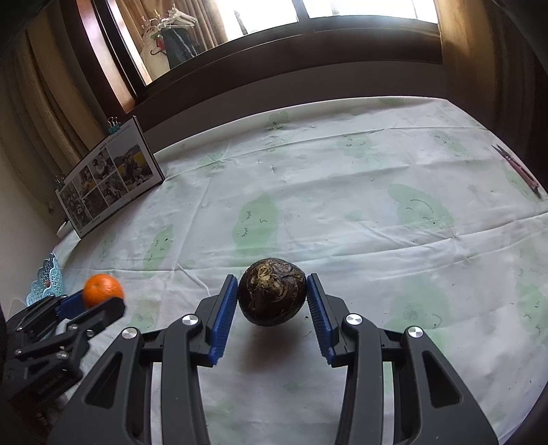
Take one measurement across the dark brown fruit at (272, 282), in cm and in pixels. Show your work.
Physical span ~ 4.0 cm
Edge pixels: (272, 257), (272, 326)
Span in the image = 326 - 257 = 69 px
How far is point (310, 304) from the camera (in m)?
0.107
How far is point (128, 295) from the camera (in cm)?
18.7
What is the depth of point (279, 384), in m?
0.100
